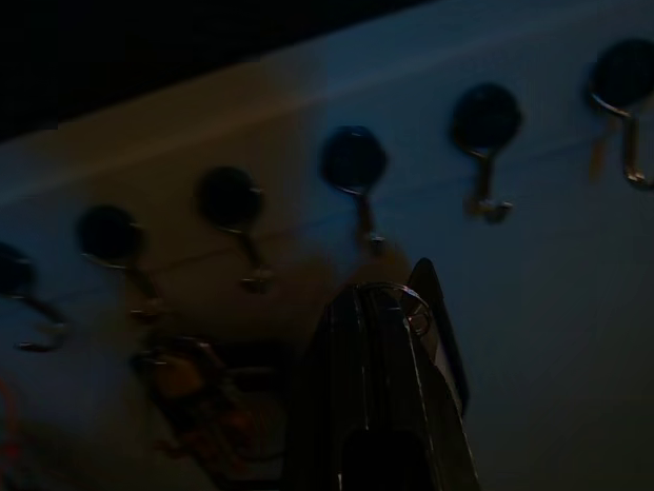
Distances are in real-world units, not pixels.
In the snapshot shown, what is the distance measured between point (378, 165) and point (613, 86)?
6.2 centimetres

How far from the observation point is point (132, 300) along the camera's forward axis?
0.399ft

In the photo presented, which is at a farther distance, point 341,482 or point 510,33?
point 510,33

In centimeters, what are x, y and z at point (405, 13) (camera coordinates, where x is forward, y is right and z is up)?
(10.0, 1.9, 5.5)

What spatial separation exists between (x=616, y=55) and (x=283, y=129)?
8.3 centimetres

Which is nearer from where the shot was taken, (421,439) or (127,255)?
(421,439)

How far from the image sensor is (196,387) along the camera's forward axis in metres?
0.125

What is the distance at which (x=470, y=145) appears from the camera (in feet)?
0.364

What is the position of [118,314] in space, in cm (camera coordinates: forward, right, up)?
(12.4, -6.2, -2.0)

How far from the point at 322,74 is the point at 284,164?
24 mm

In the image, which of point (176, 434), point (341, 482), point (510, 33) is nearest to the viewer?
point (341, 482)

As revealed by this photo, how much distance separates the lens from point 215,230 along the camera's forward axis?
117 mm

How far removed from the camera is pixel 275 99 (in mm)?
106

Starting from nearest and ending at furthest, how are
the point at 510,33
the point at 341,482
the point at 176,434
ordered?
the point at 341,482, the point at 510,33, the point at 176,434

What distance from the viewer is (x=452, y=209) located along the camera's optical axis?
11.8cm

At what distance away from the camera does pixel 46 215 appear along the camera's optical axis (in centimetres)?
11.4

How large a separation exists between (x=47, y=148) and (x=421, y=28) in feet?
0.328

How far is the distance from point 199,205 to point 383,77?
5.9 centimetres

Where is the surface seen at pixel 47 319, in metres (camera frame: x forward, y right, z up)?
(0.126, -0.084, -0.022)

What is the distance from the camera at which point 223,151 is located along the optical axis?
111mm

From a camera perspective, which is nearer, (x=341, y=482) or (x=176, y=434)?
(x=341, y=482)

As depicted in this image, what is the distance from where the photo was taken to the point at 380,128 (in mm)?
108

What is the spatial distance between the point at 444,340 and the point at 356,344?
4.5cm
